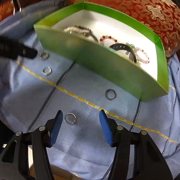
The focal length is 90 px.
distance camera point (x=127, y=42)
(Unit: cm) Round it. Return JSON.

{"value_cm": 20}

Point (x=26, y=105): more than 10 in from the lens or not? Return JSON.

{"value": false}

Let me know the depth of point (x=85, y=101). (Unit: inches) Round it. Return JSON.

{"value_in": 5}

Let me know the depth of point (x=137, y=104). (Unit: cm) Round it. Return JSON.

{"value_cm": 15}

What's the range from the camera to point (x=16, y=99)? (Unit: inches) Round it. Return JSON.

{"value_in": 5}

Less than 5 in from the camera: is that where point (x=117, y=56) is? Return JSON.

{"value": true}

